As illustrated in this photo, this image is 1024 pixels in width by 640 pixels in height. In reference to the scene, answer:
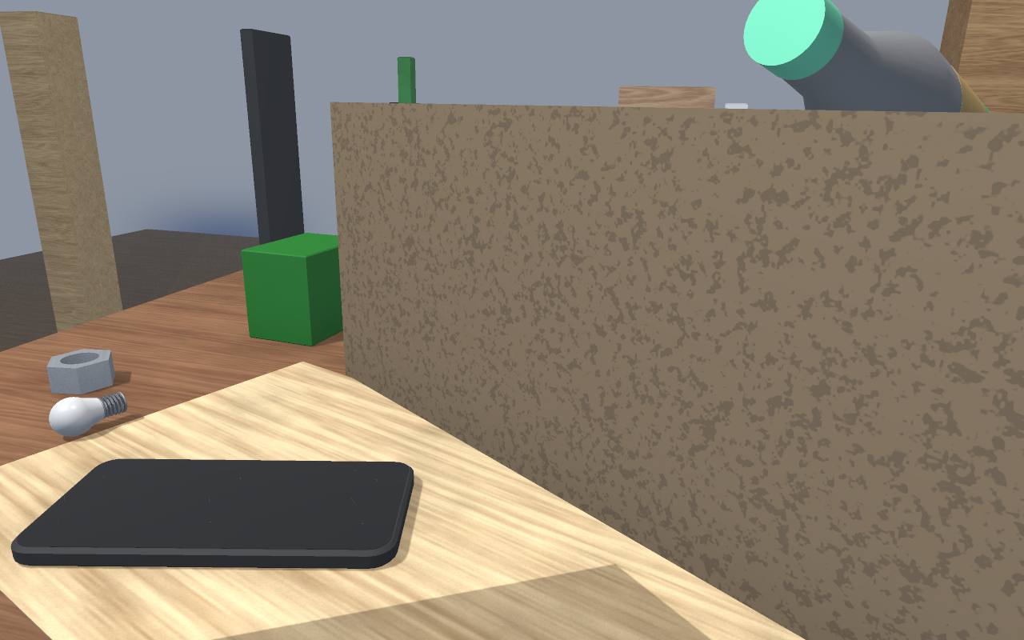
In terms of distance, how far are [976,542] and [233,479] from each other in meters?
0.277

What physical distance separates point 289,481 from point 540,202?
165 mm

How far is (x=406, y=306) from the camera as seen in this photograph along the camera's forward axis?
0.377 meters

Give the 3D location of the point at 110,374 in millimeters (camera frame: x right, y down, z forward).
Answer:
(-247, 34, 422)

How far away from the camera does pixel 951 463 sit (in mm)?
186

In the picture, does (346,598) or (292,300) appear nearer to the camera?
(346,598)

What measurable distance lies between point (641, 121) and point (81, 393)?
365mm

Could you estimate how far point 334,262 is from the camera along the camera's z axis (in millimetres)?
512

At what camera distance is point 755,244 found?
217 millimetres

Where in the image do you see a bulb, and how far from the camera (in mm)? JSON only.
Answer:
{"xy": [84, 413], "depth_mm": 353}

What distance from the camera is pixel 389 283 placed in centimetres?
38.6

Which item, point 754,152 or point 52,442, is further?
point 52,442

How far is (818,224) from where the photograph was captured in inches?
7.90

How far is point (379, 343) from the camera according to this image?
1.336 feet

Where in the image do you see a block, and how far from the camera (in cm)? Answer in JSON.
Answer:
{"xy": [294, 289], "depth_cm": 48.9}

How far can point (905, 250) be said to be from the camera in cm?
18.5

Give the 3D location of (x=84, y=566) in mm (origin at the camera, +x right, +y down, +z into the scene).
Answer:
(-161, 93, 258)

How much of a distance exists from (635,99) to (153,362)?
4.469 feet

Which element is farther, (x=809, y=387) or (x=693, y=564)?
(x=693, y=564)
